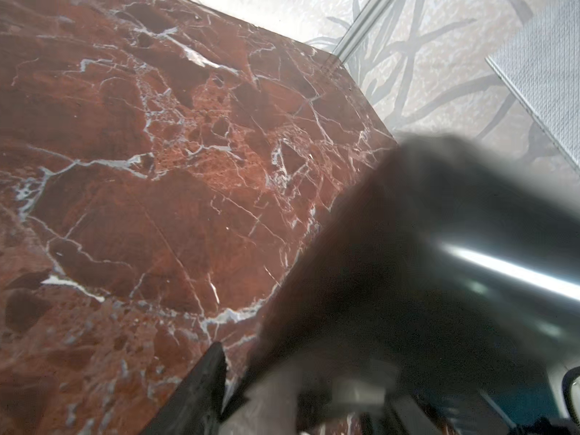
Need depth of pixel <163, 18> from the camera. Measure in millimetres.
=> about 267 millimetres
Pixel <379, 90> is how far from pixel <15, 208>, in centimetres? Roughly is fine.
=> about 70 centimetres
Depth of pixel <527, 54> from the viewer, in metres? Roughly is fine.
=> about 0.43 metres
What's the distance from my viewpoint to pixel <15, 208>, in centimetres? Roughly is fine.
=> about 13 centimetres
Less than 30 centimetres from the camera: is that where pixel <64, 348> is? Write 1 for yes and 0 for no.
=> 1
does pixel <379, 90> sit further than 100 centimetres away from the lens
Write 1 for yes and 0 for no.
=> 0
